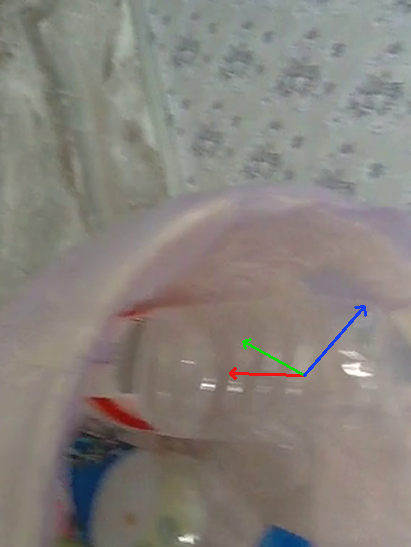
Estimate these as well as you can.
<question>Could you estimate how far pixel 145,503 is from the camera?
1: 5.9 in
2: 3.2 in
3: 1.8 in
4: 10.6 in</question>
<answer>4</answer>
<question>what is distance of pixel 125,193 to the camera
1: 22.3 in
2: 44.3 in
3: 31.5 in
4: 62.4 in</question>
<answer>1</answer>
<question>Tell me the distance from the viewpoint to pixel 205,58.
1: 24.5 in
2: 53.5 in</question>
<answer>1</answer>
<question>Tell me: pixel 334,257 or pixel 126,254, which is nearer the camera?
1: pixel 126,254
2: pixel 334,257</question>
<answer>1</answer>
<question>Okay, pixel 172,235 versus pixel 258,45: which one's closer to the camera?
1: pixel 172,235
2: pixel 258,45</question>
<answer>1</answer>
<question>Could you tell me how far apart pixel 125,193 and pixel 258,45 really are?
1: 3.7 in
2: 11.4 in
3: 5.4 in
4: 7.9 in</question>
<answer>4</answer>
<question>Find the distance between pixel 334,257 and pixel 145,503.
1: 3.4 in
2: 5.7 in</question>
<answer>2</answer>
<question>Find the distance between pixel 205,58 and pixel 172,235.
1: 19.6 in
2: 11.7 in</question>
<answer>1</answer>
